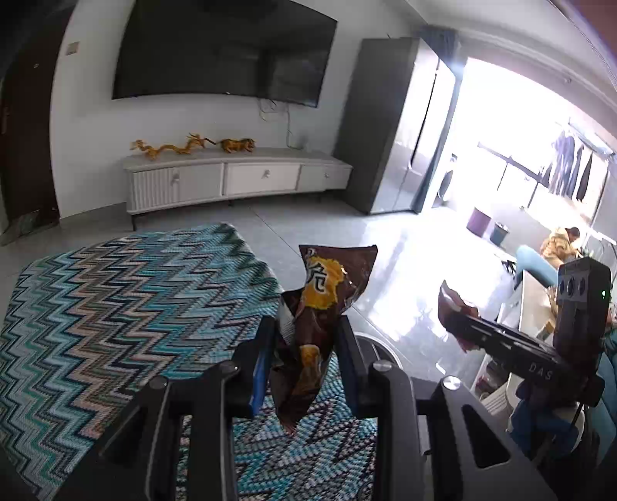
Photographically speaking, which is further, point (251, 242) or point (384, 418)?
point (251, 242)

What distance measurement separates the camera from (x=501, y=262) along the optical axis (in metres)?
2.054

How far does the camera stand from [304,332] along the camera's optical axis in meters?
0.100

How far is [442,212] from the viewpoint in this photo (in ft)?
9.453

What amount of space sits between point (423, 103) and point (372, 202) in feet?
3.547

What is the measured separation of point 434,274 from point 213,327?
158.8cm

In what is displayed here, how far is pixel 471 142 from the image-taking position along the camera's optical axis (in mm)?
2460

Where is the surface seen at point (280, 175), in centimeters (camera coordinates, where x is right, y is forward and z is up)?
(-17.8, 163.2, 60.9)

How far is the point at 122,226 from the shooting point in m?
1.112

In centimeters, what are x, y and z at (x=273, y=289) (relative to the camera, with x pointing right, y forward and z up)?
(-5.3, 38.7, -5.0)

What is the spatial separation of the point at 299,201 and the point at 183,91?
127.4cm

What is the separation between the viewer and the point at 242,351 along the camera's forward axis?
3.53 inches

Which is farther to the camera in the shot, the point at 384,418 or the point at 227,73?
the point at 227,73

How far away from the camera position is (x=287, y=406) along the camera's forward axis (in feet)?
0.309

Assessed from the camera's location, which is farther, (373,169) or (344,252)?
(373,169)

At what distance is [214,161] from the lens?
4.140ft

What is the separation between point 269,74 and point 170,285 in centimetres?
163.9
